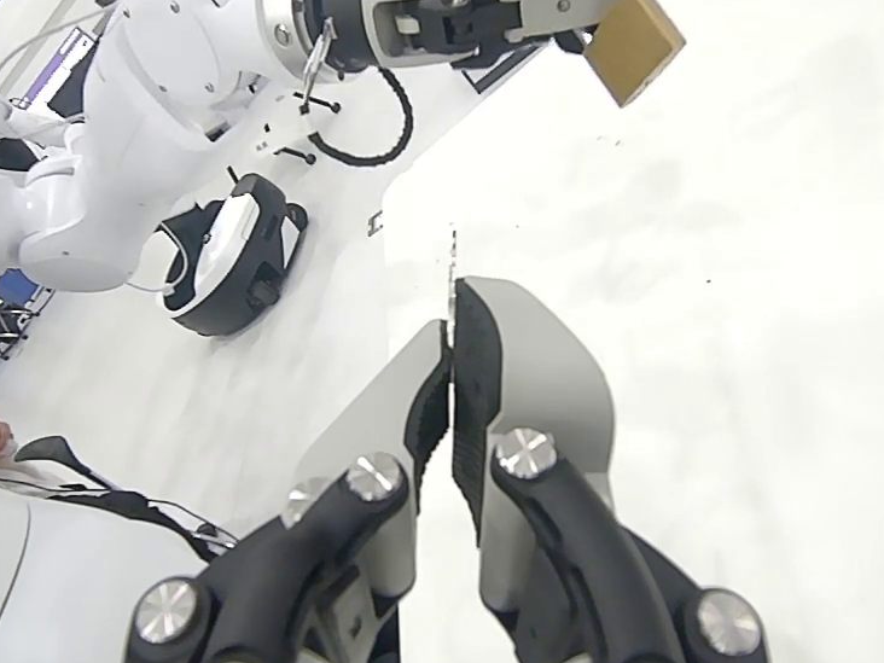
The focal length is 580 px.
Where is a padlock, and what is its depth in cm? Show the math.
Location: (635, 39)
Endpoints: (602, 17), (659, 74)
Apparent span = √((659 − 602)² + (74 − 17)²) = 81 px
Real span ≈ 3.5 cm
Depth = focal length × real span ÷ apparent span = 580 × 3.5 ÷ 81 = 25.1 cm
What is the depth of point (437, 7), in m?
0.259
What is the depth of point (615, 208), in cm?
41.1
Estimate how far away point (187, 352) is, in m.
2.372
